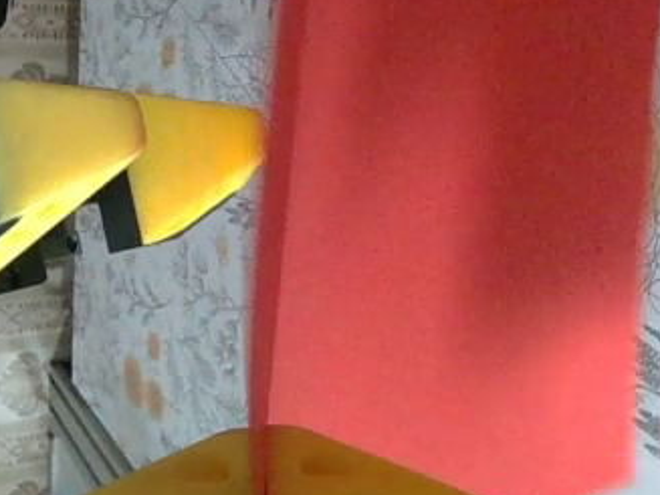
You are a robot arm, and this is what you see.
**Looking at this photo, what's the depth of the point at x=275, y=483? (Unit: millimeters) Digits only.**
77

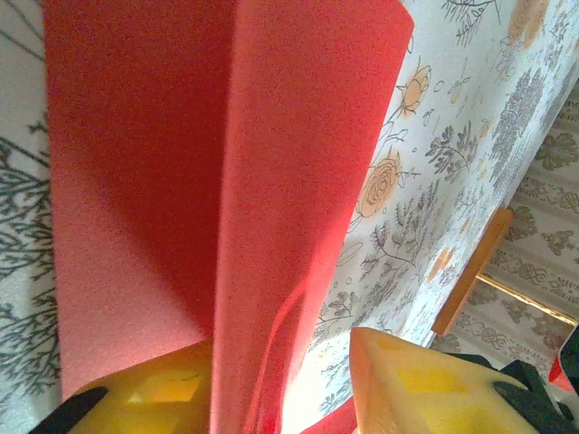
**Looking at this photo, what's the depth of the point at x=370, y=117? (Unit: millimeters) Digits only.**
112

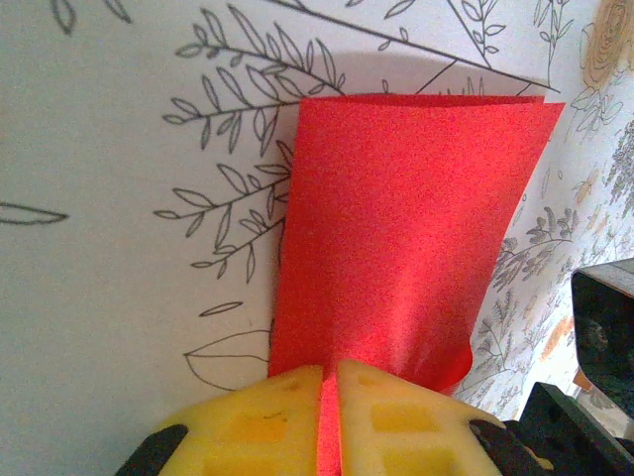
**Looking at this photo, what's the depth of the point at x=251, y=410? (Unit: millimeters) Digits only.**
71

